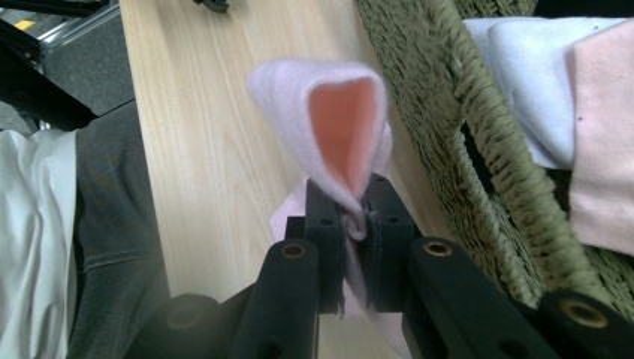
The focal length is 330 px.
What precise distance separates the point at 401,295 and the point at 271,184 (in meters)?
0.162

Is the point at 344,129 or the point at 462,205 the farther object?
the point at 462,205

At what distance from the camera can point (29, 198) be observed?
32.1 cm

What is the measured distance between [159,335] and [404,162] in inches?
7.20

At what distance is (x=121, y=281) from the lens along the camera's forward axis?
0.336 metres

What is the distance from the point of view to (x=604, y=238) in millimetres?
158

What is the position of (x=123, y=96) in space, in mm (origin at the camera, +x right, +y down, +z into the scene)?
(-685, -293, 1147)

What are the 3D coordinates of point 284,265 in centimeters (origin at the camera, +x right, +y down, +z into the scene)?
(-0.6, 1.8, 6.6)

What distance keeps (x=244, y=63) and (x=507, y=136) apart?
0.215 metres

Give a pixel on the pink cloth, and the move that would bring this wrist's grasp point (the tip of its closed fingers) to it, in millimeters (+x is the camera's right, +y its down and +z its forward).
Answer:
[346,142], offset (1, -19, -2)

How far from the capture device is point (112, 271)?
33.5cm

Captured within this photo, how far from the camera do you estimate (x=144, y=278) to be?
0.344 metres

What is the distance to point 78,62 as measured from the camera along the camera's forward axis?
123.1cm

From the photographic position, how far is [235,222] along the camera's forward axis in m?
0.232

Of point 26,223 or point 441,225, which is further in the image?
point 26,223

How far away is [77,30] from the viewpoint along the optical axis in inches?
49.42

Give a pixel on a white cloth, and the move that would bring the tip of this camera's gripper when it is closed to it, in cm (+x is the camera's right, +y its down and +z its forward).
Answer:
[524,83], offset (9.6, -5.5, 5.0)

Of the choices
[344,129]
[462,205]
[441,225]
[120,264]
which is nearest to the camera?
[344,129]

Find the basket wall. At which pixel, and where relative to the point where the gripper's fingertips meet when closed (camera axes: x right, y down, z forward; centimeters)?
(479, 127), offset (4.0, -2.2, -1.4)

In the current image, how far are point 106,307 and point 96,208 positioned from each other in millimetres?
103
